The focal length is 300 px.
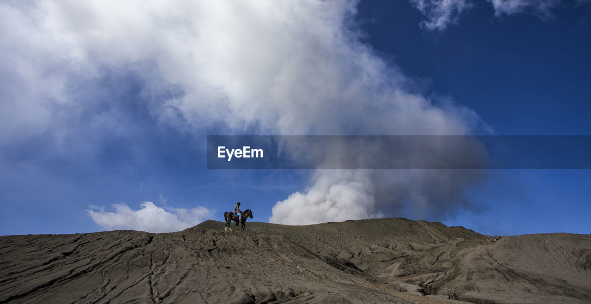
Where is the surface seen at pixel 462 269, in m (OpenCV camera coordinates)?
(13.70, 9.64, 24.34)

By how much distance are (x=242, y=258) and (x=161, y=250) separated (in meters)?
5.14

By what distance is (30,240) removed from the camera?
1811 centimetres

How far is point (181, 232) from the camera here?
78.9ft

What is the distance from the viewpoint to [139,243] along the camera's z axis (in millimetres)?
19156

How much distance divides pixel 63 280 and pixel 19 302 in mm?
1800

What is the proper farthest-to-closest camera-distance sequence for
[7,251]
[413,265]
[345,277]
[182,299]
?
[413,265] > [345,277] > [7,251] > [182,299]

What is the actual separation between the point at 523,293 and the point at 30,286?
27.5 meters

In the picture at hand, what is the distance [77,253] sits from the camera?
17.0 m

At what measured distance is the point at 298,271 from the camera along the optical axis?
1947 cm

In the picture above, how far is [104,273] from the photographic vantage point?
14.9 m

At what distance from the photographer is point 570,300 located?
17812mm

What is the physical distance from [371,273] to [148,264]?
50.1 metres

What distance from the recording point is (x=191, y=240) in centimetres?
2162

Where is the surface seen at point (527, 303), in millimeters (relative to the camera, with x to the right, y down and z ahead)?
(13527, 8816, 17297)

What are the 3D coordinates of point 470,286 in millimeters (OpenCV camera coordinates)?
(12821, 9840, 21766)

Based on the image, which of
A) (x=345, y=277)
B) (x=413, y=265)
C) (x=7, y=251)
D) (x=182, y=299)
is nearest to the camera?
(x=182, y=299)

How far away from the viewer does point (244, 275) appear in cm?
1675

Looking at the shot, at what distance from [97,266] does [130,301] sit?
169 inches

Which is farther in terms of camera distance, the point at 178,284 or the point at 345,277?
the point at 345,277

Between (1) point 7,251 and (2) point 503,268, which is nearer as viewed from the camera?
(1) point 7,251

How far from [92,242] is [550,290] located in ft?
98.4

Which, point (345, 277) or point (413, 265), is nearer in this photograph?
point (345, 277)
